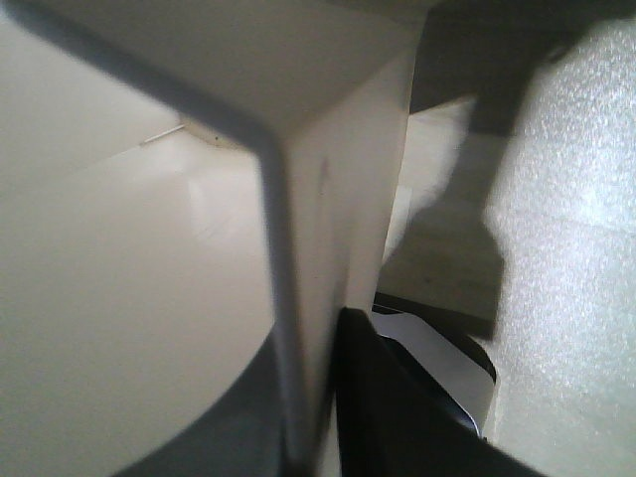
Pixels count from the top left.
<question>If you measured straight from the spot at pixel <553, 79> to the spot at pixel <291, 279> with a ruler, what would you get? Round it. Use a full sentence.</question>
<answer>A string stretched from the spot at pixel <553, 79> to the spot at pixel <291, 279> would measure 24in.</answer>
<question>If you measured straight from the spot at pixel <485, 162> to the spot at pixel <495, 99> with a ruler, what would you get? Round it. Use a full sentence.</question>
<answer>A string stretched from the spot at pixel <485, 162> to the spot at pixel <495, 99> would measure 3in.</answer>
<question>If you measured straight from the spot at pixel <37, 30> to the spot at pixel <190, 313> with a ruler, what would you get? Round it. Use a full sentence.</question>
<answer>A string stretched from the spot at pixel <37, 30> to the spot at pixel <190, 313> would measure 9in.</answer>
